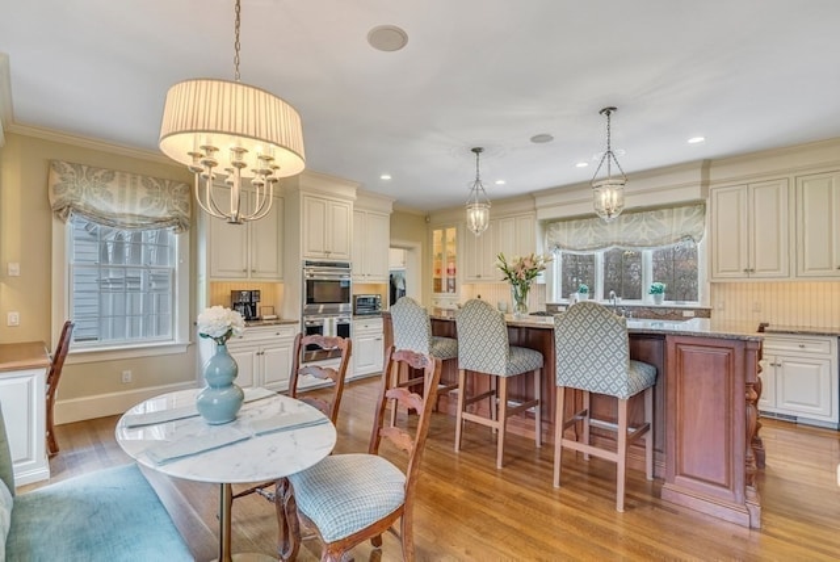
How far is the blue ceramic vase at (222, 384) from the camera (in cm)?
165.8
